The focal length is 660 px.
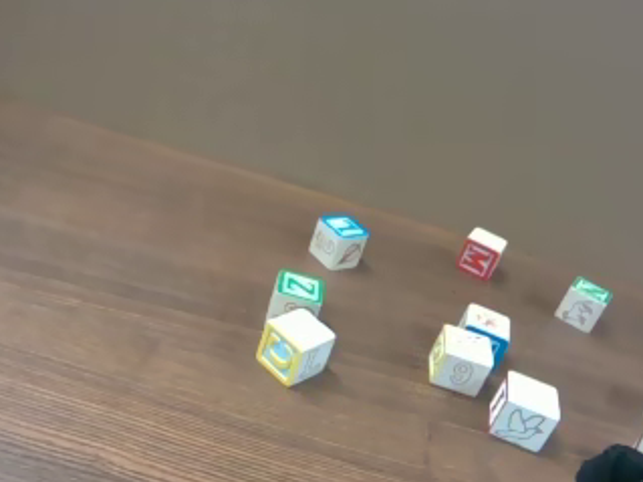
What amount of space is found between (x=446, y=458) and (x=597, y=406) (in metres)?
0.148

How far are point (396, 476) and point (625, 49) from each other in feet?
1.359

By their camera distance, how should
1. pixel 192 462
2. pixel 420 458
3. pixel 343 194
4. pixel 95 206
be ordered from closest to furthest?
pixel 192 462
pixel 420 458
pixel 95 206
pixel 343 194

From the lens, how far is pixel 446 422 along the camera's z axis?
0.392 meters

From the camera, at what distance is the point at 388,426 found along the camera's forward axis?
1.223 feet

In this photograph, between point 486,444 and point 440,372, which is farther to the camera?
point 440,372

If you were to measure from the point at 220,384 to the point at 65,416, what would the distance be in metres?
0.086

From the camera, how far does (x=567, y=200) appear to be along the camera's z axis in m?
0.622

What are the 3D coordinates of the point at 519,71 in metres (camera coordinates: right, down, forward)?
(0.168, -0.145, 0.572)

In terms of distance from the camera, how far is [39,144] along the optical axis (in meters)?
0.554

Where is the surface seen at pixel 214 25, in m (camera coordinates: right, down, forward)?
(-0.095, -0.189, 0.572)

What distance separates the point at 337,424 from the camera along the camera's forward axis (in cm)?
36.2

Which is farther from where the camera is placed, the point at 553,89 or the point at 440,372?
the point at 553,89

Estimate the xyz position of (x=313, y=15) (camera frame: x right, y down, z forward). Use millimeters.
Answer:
(-8, -193, 563)

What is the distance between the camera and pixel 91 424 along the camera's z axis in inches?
12.23

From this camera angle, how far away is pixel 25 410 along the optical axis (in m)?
0.306

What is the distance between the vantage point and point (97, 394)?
329mm

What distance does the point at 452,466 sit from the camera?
35.9cm

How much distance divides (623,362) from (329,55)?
0.346m

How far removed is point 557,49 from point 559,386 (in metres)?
0.282

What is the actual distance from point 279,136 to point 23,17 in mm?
257

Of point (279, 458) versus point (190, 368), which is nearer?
point (279, 458)

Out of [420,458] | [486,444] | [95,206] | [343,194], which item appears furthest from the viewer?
[343,194]
